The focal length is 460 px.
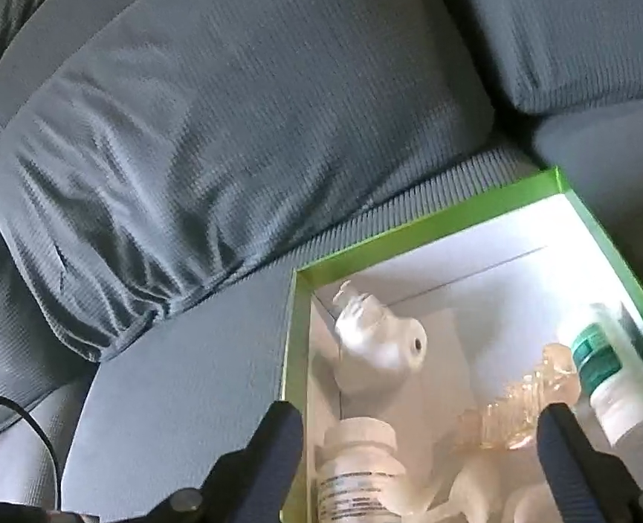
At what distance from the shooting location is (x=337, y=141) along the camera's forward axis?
1.481ft

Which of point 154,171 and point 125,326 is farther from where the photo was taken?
point 125,326

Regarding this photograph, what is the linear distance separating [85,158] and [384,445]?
0.474 m

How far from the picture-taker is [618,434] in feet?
0.564

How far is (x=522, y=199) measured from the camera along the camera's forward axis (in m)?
0.293

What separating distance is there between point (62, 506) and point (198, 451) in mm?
290

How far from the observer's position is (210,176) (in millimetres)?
476

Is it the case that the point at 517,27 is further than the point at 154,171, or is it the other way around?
the point at 154,171

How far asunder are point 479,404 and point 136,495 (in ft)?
1.132

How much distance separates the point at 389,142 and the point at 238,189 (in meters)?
0.167

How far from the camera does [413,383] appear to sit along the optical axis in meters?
0.299

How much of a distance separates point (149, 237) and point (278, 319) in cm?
20.4

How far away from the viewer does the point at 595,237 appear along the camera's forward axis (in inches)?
9.18

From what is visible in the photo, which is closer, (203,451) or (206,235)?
(203,451)

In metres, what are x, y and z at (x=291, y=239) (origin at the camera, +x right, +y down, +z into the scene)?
(-0.035, -0.025, 0.517)

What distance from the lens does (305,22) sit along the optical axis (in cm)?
40.9

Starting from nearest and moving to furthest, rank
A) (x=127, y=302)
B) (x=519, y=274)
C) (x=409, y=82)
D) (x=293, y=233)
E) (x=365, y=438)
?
(x=365, y=438), (x=519, y=274), (x=409, y=82), (x=293, y=233), (x=127, y=302)

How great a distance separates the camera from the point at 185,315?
1.895 feet

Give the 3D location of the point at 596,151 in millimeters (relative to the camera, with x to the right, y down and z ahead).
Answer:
(264, -115, 382)

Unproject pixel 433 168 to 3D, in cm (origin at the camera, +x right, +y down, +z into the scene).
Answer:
(11.6, -10.0, 47.1)

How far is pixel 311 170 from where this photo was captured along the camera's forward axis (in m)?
0.466

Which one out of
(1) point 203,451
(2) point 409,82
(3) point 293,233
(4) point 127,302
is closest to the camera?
(1) point 203,451

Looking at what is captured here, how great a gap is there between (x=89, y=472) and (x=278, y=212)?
39.2 centimetres
